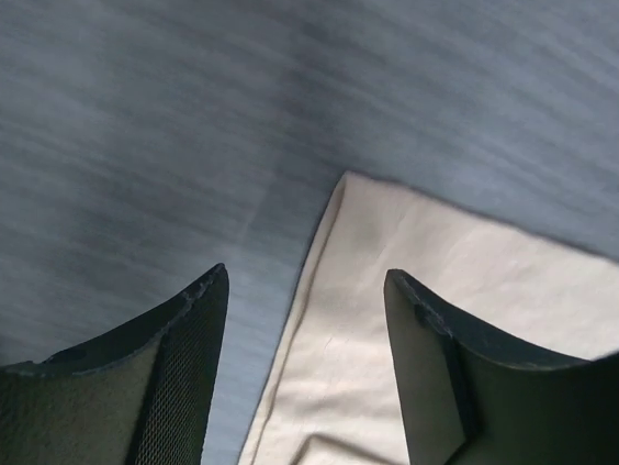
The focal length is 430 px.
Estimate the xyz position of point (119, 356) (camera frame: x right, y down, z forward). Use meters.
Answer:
(-0.034, 0.022, 0.078)

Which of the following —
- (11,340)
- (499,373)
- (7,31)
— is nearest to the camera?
(499,373)

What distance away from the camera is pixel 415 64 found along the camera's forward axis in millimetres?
140

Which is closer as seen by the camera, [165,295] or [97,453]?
[97,453]

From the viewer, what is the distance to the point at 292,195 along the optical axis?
15.6 cm

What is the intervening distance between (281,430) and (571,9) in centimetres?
20.1

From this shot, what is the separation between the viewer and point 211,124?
14.6 centimetres

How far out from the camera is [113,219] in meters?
0.158

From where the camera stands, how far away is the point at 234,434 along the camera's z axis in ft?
0.659

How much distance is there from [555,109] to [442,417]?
115 mm

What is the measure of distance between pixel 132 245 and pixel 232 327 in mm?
51

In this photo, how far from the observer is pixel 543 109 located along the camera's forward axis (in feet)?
0.479

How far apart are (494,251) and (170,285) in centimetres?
12.7

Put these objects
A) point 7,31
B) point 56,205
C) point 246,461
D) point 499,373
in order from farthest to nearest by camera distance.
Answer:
point 246,461 > point 56,205 > point 7,31 > point 499,373

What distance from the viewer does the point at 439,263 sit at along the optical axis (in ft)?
0.552

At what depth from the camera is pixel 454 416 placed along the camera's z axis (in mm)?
80

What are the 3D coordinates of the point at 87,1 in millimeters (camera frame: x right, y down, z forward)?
(-68, -70, 131)

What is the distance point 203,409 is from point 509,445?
0.082 m

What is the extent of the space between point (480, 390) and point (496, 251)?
0.110 m

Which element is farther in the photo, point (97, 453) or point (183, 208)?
point (183, 208)

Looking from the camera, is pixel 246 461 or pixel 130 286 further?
pixel 246 461

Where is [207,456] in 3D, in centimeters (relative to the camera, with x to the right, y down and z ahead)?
(-4.8, 10.6, 20.6)

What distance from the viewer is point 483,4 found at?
133 mm
